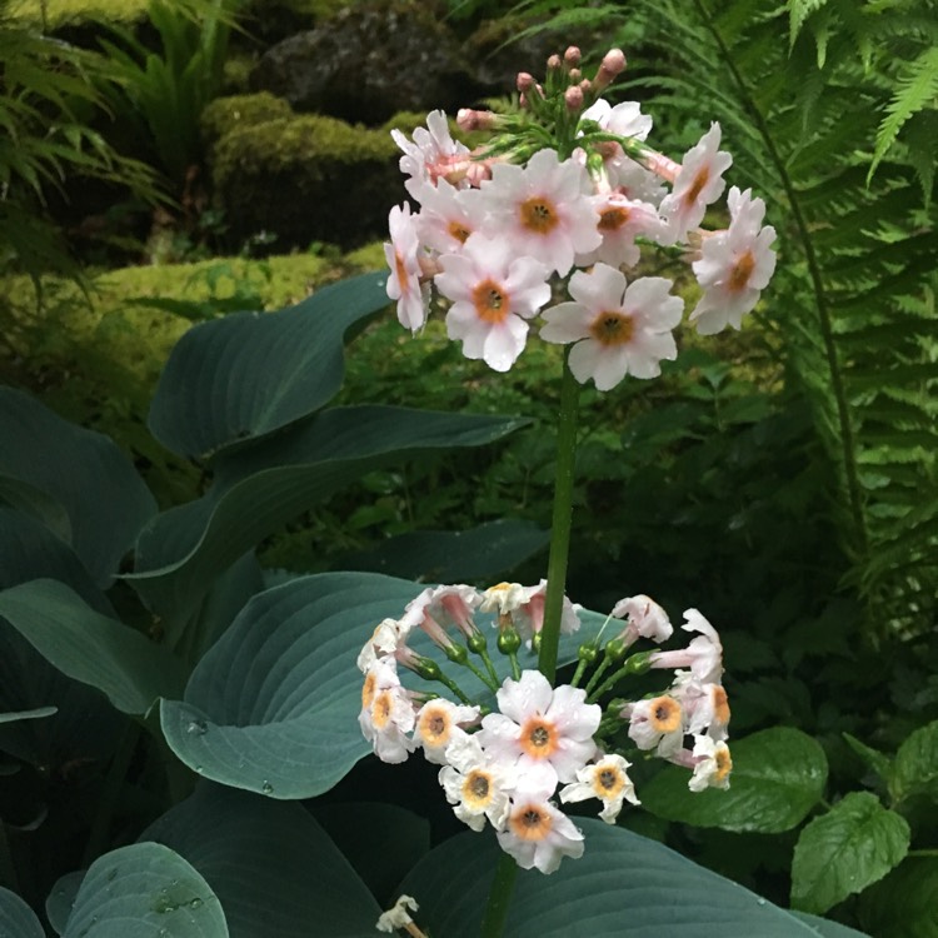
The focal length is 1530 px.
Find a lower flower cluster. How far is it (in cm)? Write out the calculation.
Location: (540, 713)
Endpoints: (363, 698), (726, 728)
Apparent size = sqrt((726 - 363)^2 + (728 - 698)^2) = 364 px
Physical size: about 7.4 cm
Depth = focal length * physical size / apparent size = 1530 * 7.4 / 364 = 31.1 cm
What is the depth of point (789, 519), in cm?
58.4
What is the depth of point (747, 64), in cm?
50.4
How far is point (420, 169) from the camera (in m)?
0.31
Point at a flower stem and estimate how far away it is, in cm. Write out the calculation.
Location: (560, 522)
Endpoints: (548, 679), (568, 347)
Apparent size = sqrt((568 - 548)^2 + (679 - 347)^2) = 333 px
Physical size: about 7.0 cm
Depth = focal length * physical size / apparent size = 1530 * 7.0 / 333 = 32.2 cm
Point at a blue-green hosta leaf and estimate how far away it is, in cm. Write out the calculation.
Location: (299, 685)
Endpoints: (171, 746), (595, 614)
Apparent size = sqrt((595 - 171)^2 + (746 - 614)^2) = 444 px
Physical size: about 12.0 cm
Depth = focal length * physical size / apparent size = 1530 * 12.0 / 444 = 41.4 cm
